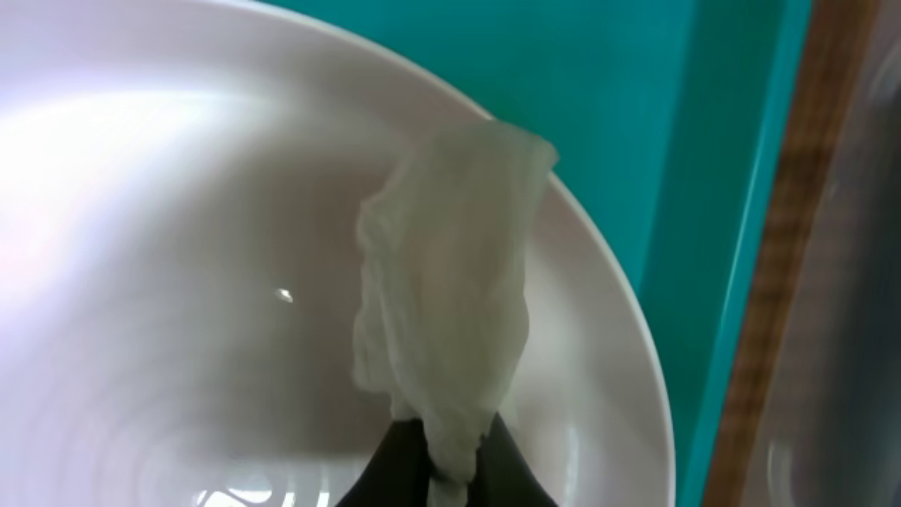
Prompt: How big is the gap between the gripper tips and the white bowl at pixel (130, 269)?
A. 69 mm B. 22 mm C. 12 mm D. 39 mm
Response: A. 69 mm

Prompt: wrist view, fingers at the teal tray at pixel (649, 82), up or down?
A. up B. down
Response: A. up

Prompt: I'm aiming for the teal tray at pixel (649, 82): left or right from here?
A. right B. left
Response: A. right

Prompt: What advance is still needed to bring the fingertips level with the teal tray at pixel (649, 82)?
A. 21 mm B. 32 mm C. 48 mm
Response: B. 32 mm

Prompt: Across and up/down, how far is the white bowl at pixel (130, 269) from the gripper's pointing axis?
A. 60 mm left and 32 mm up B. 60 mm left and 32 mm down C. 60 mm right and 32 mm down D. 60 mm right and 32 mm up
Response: A. 60 mm left and 32 mm up

